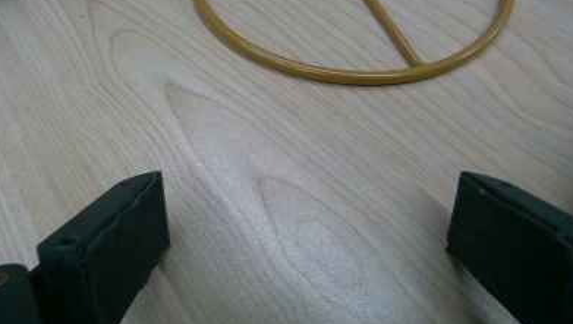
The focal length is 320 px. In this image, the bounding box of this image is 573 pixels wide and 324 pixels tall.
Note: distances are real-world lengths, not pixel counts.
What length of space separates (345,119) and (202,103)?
0.054m

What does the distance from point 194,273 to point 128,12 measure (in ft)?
0.410

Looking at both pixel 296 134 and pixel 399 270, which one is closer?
pixel 399 270

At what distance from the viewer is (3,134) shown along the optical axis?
11.5 centimetres

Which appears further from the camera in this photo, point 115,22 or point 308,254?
point 115,22

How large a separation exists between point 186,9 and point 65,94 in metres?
0.065

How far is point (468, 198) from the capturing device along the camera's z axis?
7.8cm

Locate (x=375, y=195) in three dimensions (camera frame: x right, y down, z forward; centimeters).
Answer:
(2.9, 1.1, 10.5)

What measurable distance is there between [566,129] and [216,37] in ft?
0.467

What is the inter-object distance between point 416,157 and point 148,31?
0.407 feet

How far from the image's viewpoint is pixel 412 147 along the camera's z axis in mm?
114

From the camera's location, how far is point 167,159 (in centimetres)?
11.0

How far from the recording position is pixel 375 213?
0.335ft

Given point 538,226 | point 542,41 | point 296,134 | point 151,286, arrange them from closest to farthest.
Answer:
point 538,226 → point 151,286 → point 296,134 → point 542,41

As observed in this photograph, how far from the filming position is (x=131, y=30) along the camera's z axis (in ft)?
0.463

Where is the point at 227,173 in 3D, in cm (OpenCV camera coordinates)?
(-2.0, 0.4, 10.8)

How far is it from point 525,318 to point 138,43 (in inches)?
6.21

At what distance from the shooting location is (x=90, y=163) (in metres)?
0.109

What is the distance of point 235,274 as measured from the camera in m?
0.092

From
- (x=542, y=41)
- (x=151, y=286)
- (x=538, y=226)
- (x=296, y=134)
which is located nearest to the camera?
(x=538, y=226)

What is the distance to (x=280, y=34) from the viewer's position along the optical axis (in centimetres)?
14.1

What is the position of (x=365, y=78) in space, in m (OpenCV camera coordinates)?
(0.031, -0.033, 0.126)

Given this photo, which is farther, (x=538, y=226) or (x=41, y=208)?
(x=41, y=208)
